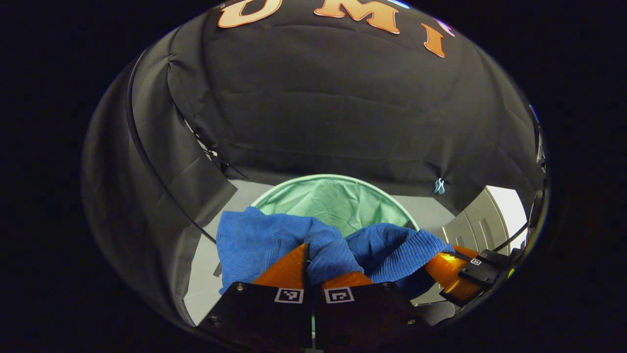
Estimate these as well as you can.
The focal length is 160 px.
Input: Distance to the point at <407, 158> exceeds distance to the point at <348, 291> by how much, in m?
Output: About 0.685 meters.
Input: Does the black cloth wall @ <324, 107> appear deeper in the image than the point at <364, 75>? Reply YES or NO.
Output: YES.
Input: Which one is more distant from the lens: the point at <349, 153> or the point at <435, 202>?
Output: The point at <435, 202>.
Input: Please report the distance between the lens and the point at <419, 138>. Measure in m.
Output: About 0.640 meters.
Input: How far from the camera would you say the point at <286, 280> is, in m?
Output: About 0.084 meters.
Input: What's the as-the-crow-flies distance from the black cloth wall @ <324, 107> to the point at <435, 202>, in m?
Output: About 1.106 meters.
